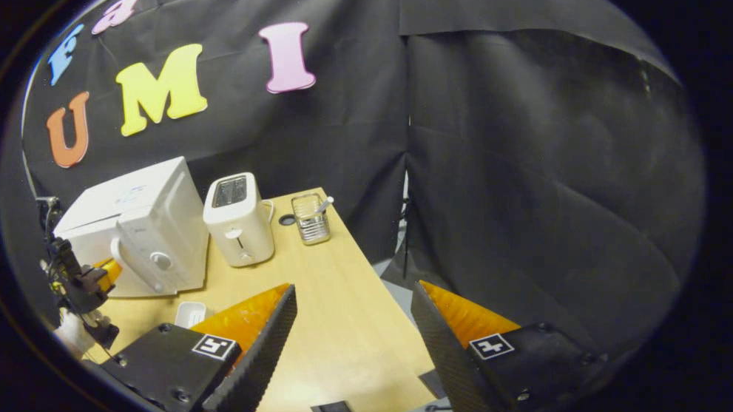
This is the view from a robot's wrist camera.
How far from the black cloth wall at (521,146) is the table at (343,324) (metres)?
around 0.631 meters

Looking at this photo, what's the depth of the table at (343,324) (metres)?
around 0.396 meters

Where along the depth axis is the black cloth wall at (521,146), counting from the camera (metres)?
around 0.503 meters

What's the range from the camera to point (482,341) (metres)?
around 0.070 meters

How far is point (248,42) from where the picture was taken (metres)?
around 0.530 meters

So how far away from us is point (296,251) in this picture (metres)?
around 0.572 meters

